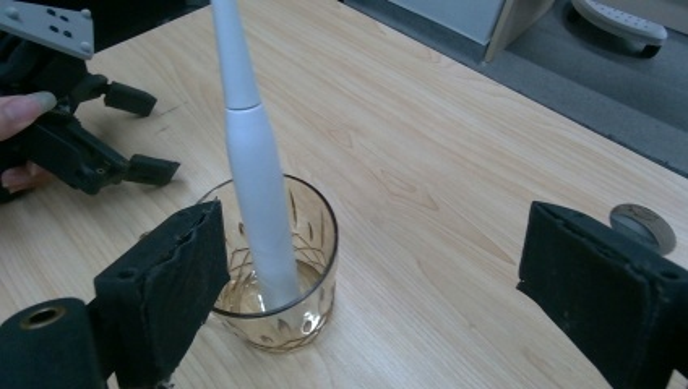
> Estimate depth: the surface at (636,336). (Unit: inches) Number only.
2.4
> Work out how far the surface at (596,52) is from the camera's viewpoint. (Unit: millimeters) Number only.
1423
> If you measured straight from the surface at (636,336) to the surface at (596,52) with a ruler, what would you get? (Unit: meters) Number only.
1.780
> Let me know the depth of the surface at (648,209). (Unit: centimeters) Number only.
30.3
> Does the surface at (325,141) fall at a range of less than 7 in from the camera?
no
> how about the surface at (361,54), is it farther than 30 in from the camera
no
